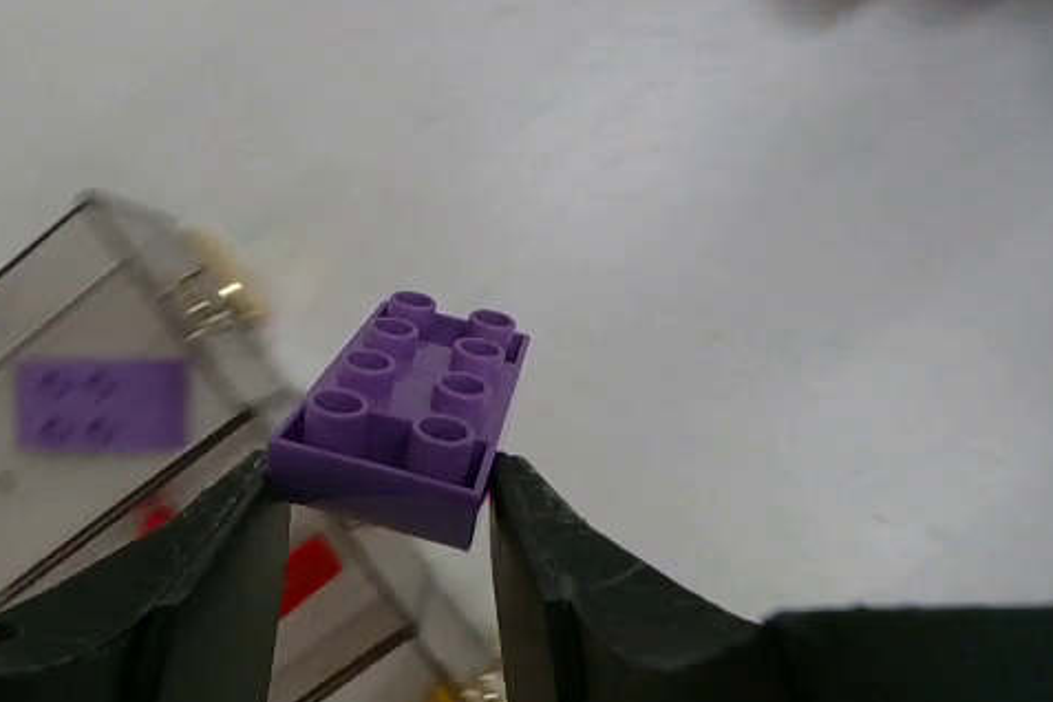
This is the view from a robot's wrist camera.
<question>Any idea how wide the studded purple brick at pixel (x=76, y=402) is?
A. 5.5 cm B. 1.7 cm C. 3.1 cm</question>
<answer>C</answer>
